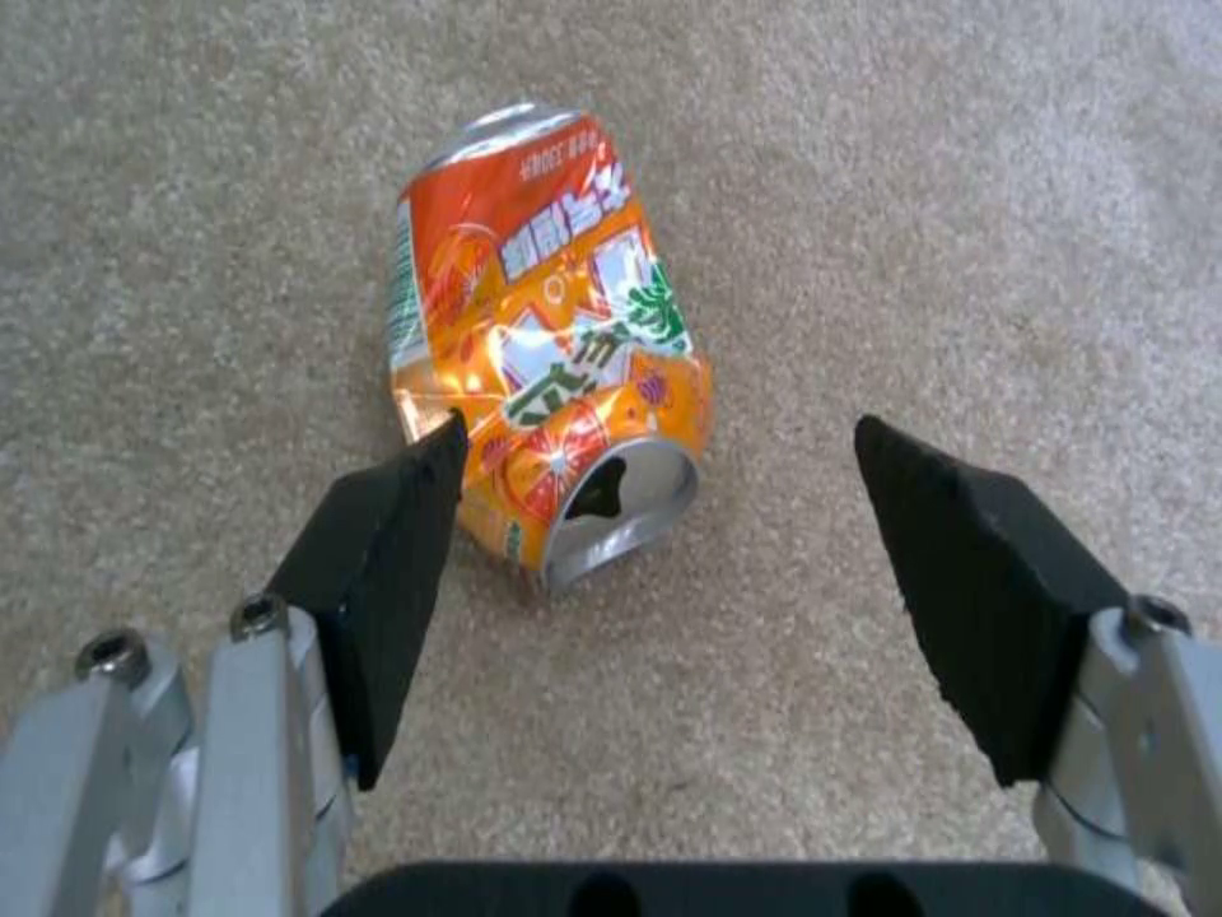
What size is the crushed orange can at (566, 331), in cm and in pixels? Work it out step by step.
Real span ~ 8.5 cm
Edge pixels: (396, 404), (672, 287)
Span in pixels = sqrt((672 - 396)**2 + (404 - 287)**2) = 300 px
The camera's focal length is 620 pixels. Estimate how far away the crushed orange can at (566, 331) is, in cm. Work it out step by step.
Depth = focal length * real span / span in pixels = 620 * 8.5 / 300 = 17.6 cm
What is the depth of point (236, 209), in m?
0.205
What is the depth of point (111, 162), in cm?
20.0
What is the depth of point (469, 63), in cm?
24.0
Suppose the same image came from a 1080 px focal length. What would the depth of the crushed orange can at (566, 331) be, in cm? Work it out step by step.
Depth = focal length * real span / span in pixels = 1080 * 8.5 / 300 = 30.6 cm
